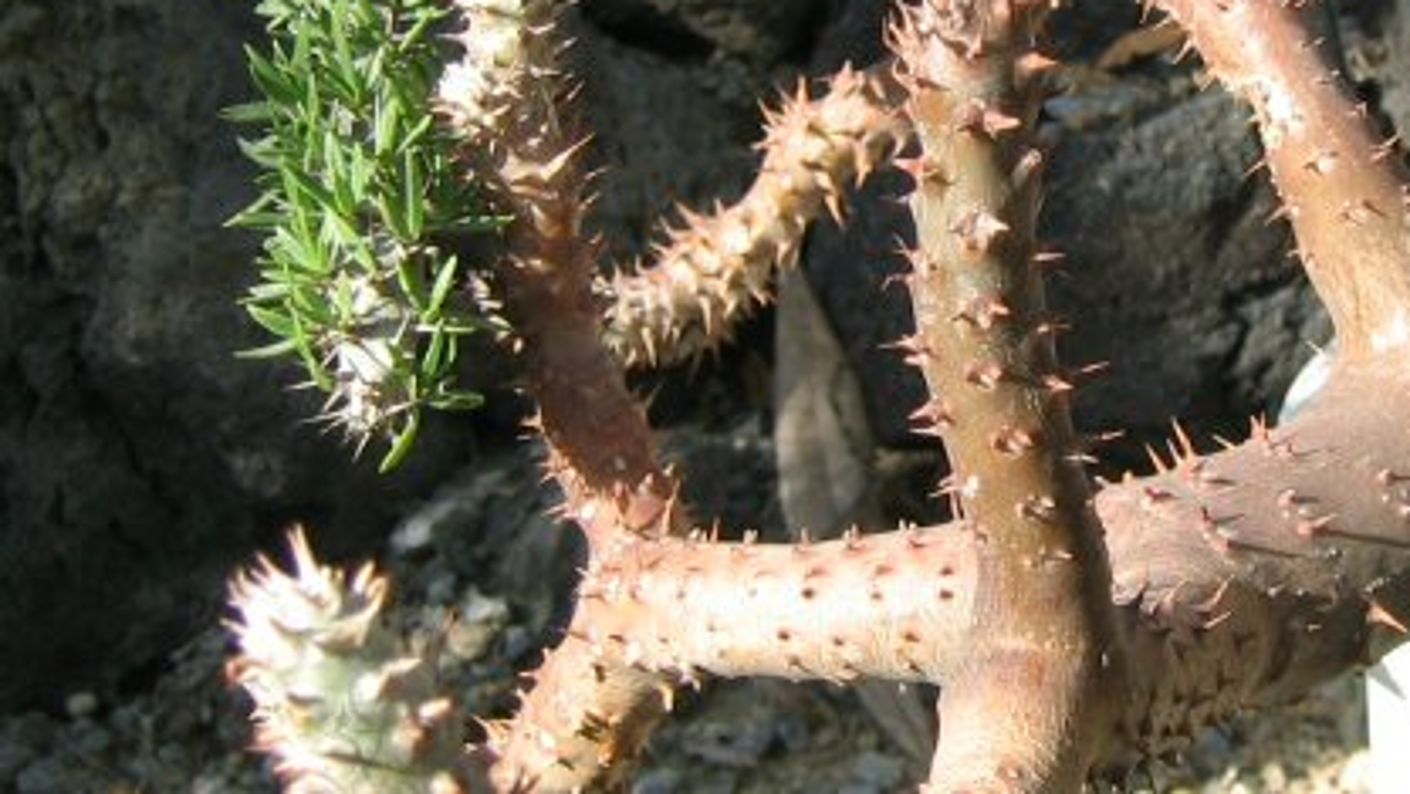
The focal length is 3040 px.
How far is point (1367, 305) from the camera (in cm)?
108.3
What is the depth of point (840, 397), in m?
1.544
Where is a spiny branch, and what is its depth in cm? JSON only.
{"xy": [755, 221], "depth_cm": 122.1}
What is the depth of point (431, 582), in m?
1.559
